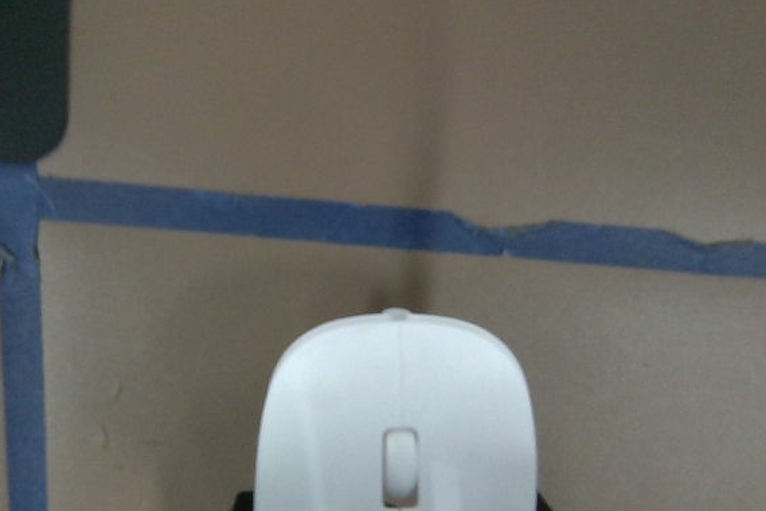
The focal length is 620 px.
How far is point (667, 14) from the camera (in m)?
0.138
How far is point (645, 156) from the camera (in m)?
0.146
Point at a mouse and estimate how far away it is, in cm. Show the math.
Pixel: (394, 508)
Opposite edges: (257, 463), (535, 463)
Size in pixels = 535 - 257 = 278 px
True size: about 5.7 cm
Depth = focal length * true size / size in pixels = 620 * 5.7 / 278 = 12.7 cm
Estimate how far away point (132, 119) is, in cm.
13.9
